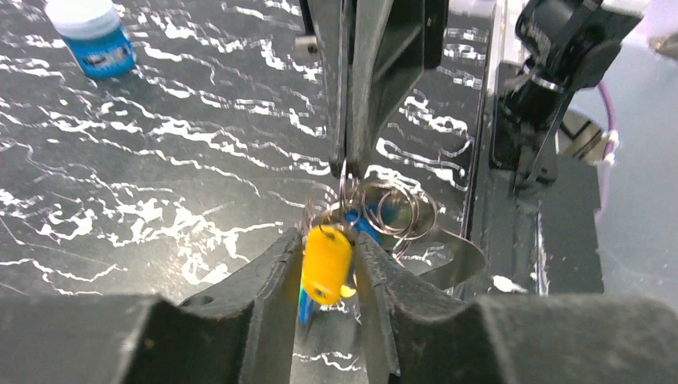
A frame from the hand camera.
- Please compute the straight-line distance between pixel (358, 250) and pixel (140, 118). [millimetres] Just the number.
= 343
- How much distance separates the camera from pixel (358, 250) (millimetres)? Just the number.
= 131
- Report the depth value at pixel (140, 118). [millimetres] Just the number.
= 373
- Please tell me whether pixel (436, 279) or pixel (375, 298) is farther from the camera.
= pixel (436, 279)
